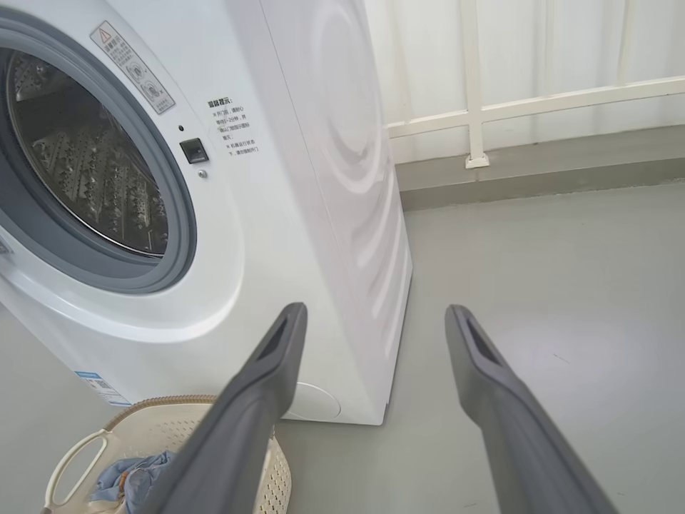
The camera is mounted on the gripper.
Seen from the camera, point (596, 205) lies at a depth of 0.806 metres.
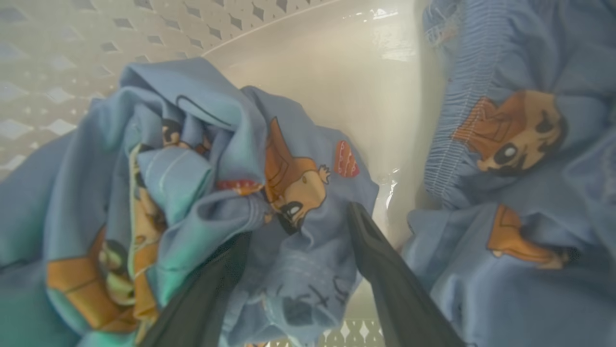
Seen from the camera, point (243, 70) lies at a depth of 0.125 metres.
